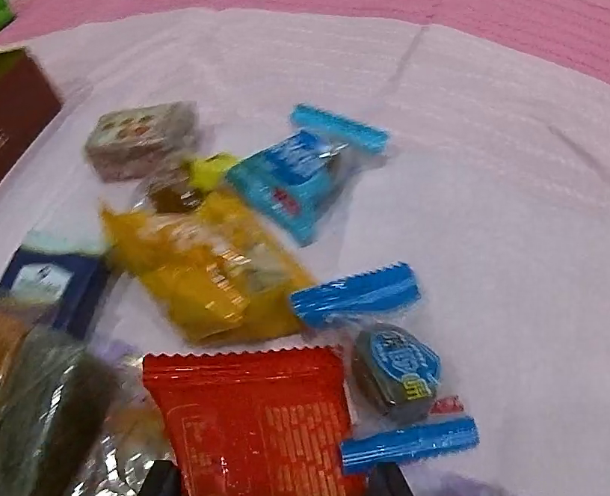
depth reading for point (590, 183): 18.0 centimeters
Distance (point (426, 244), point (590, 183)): 9.0 centimeters
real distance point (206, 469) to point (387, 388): 5.4 centimeters
